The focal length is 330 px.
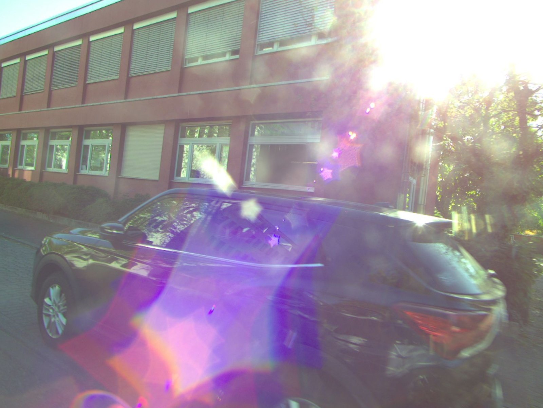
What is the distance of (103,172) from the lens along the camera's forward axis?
13944mm

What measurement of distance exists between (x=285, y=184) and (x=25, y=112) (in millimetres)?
16001

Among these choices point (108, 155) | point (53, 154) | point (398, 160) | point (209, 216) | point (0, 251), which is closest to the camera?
point (209, 216)

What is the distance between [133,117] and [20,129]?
9100 mm

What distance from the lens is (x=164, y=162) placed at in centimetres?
1157

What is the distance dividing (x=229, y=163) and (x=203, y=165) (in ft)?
10.1

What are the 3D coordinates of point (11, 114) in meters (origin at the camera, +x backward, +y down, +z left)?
(-18.14, -4.40, 13.37)

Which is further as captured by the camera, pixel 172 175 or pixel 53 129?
pixel 53 129

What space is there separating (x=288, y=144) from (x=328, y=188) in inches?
76.1

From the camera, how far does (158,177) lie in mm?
11967

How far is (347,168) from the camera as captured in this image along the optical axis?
7835 mm

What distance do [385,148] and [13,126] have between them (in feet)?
60.8

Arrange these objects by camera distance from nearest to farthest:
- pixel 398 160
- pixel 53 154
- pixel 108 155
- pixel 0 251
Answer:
pixel 0 251, pixel 398 160, pixel 108 155, pixel 53 154

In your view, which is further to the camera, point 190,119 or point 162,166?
point 162,166

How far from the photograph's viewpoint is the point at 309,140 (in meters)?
8.81

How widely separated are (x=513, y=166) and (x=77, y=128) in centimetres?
1579

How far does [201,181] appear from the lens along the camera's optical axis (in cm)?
1089

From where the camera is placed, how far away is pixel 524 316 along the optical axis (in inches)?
209

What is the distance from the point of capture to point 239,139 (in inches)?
388

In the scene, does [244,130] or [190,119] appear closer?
[244,130]

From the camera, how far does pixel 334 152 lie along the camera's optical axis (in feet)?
26.1

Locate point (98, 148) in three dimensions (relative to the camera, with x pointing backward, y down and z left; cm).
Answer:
(-1562, -239, 778)

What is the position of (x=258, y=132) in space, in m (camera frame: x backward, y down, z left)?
(-9.87, -1.99, 0.36)
